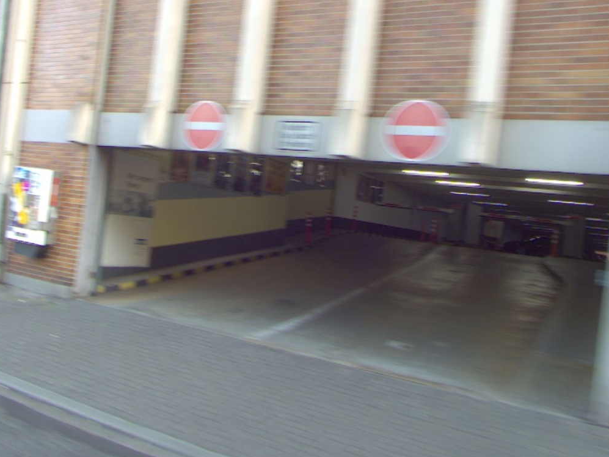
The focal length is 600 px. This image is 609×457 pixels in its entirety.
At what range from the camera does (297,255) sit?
1404 cm

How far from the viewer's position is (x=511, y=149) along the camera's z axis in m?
5.87

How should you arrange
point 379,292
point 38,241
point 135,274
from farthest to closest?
1. point 379,292
2. point 135,274
3. point 38,241

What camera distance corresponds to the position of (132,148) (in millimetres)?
7884

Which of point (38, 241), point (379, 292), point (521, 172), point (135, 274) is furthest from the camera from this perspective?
point (379, 292)

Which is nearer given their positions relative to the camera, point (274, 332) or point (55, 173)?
point (274, 332)

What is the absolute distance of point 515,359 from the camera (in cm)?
737

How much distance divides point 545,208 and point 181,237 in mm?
21049

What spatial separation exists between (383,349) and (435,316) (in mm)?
2107

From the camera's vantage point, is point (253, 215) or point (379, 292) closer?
point (379, 292)

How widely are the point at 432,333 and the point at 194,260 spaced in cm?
504

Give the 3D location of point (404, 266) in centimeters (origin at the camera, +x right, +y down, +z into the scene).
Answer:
(220, 80, 1380)

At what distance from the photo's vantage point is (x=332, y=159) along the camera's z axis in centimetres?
662

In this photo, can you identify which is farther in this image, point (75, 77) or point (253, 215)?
point (253, 215)

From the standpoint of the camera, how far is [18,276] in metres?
8.57

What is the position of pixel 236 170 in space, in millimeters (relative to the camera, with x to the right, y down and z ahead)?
(-1433, -1162, 12413)

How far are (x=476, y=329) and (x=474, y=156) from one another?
3570 millimetres

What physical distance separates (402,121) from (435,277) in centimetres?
665

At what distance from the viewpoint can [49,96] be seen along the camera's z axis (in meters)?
8.49

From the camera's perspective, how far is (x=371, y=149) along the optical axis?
6.44 m

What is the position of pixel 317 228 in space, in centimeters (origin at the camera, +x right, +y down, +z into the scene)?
(37, -1, 1862)

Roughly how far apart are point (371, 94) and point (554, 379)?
11.3 feet

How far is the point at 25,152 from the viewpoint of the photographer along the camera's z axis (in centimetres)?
866
